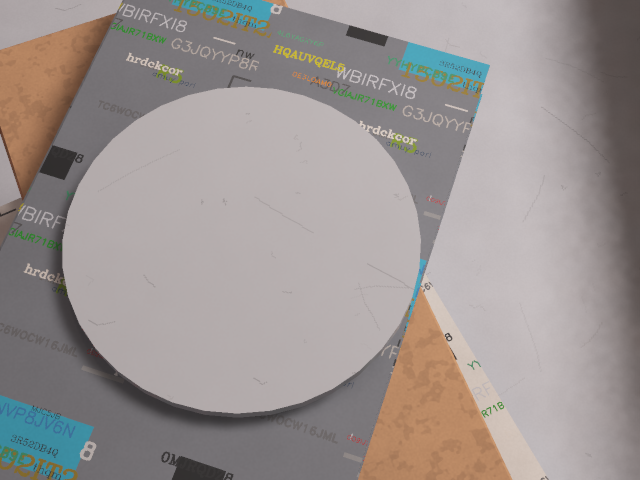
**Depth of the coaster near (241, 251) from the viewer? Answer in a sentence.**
Its depth is about 32.4 centimeters.

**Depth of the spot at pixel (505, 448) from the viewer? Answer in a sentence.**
Its depth is about 42.1 centimeters.

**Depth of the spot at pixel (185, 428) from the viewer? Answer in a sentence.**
Its depth is about 30.7 centimeters.

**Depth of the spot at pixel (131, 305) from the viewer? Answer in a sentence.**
Its depth is about 31.7 centimeters.

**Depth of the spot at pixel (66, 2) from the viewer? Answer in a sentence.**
Its depth is about 52.0 centimeters.

